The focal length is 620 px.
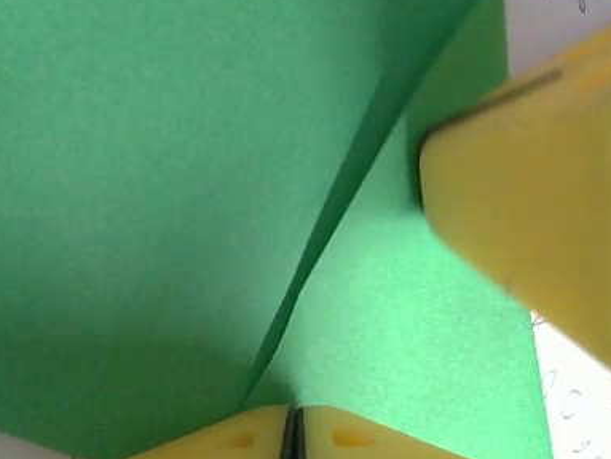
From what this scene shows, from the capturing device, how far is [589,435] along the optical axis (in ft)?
0.45

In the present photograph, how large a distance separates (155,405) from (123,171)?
0.03m

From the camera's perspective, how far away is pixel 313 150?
0.09 metres

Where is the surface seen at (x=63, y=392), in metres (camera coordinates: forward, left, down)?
(0.076, 0.030, 0.020)

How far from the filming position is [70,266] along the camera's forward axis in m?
0.07

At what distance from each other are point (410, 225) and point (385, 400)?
0.097ft

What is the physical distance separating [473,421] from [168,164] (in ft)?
0.25

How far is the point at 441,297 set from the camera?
108mm

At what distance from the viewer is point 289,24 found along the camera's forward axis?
86mm

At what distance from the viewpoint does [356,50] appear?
9.3 cm

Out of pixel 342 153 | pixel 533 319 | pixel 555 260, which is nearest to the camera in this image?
pixel 555 260

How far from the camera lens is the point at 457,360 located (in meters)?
0.11

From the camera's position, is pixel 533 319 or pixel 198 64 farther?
pixel 533 319

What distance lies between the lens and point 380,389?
0.10m

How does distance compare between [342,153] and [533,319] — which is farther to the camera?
[533,319]

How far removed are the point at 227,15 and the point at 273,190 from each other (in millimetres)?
25

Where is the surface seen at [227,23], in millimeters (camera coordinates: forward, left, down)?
(81, 10, -27)

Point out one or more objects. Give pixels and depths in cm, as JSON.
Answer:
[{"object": "paper", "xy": [82, 112], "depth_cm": 7.3}]
